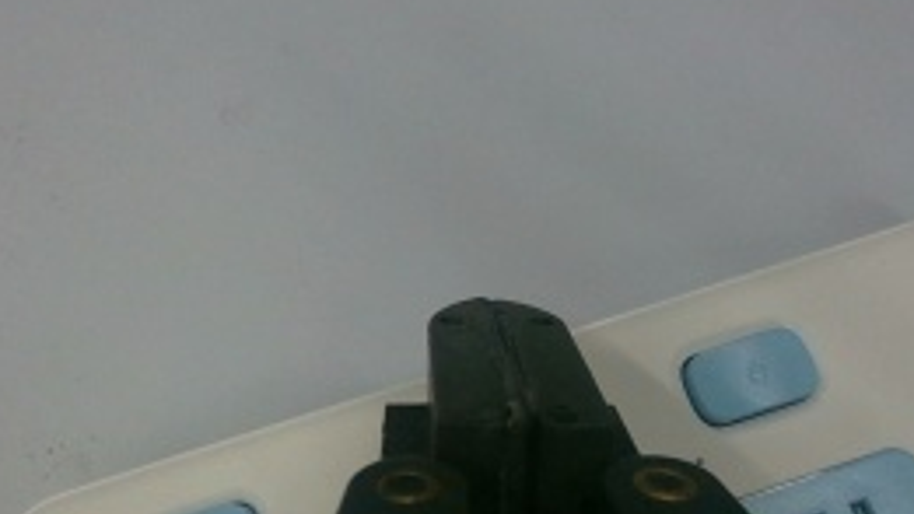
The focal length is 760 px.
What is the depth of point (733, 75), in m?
0.163
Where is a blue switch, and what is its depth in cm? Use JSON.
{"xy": [751, 375], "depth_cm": 10.9}
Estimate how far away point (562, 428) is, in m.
0.074
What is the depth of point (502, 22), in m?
0.173
